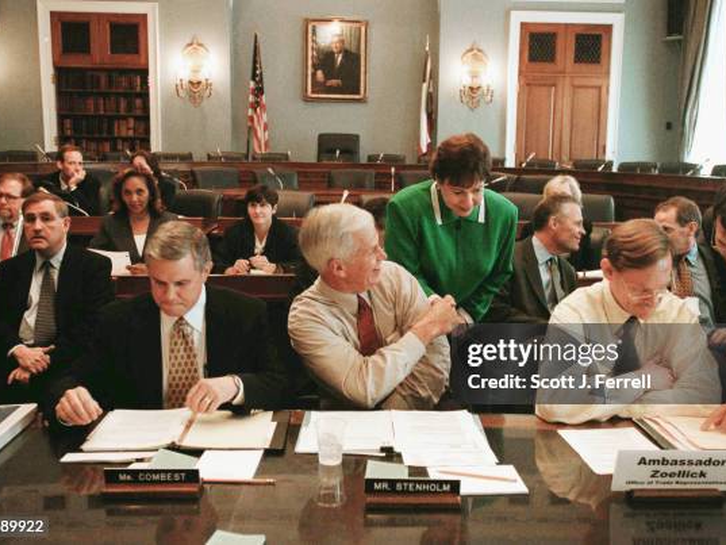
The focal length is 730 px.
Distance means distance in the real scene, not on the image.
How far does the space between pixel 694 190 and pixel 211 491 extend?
643 cm

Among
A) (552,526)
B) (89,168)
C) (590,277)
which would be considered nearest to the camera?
(552,526)

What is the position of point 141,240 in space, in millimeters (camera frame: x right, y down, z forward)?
(-1360, -199, 4492)

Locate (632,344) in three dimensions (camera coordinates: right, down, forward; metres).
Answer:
(0.75, 0.20, 2.01)

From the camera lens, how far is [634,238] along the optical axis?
191cm

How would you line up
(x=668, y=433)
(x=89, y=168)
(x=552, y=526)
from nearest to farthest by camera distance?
(x=552, y=526), (x=668, y=433), (x=89, y=168)

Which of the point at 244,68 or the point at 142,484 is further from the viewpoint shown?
the point at 244,68

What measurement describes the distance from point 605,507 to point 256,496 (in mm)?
649

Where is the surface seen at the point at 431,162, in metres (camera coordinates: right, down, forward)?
(0.25, -0.40, 2.63)

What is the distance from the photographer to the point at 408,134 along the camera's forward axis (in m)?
12.0

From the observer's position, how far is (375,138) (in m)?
12.0

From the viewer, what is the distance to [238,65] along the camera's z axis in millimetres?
11752

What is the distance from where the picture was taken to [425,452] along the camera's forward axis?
1561 millimetres

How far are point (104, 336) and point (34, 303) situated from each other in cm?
129

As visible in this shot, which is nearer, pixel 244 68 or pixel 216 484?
pixel 216 484

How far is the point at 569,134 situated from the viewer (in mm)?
11469

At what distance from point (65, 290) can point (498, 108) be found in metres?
9.36

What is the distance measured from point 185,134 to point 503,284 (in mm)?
9186

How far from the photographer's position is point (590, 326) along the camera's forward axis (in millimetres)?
2023

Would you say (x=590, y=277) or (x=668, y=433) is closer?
(x=668, y=433)

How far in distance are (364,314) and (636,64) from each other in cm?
1107

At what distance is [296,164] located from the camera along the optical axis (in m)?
9.77

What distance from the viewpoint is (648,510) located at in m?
1.33
